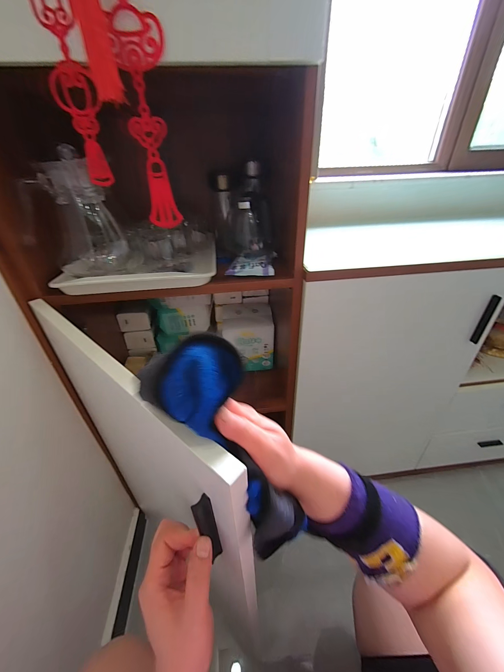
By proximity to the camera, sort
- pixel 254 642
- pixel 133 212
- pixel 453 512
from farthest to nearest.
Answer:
1. pixel 254 642
2. pixel 453 512
3. pixel 133 212

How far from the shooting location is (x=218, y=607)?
50.71 inches

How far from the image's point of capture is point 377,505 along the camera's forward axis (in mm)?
267

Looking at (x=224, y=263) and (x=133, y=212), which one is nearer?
(x=133, y=212)

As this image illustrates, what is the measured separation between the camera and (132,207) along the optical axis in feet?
1.59

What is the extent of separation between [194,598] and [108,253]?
0.51 meters

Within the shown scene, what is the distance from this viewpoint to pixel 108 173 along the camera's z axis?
37.2 cm

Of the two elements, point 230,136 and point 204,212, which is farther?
point 204,212

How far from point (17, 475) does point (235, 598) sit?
4.501 feet

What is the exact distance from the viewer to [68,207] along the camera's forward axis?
0.44 m

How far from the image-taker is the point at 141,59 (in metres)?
0.31

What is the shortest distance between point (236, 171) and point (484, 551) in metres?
1.38

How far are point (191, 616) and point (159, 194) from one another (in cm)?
48.9

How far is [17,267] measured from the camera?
44.1 centimetres

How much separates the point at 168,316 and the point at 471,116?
51.05 inches

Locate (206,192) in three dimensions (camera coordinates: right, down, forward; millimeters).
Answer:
(-120, -380, 693)

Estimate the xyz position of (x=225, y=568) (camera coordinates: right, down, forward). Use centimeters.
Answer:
(-13.5, 119.3, 134.4)

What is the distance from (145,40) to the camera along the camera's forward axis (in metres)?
0.31

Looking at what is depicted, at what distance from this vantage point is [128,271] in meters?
0.53

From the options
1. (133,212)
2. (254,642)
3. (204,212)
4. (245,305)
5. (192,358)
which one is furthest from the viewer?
(254,642)

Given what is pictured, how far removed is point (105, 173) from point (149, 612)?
50.7 cm

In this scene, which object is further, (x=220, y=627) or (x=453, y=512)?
(x=220, y=627)

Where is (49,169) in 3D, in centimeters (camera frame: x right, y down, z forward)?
(-30.7, -25.3, 39.8)
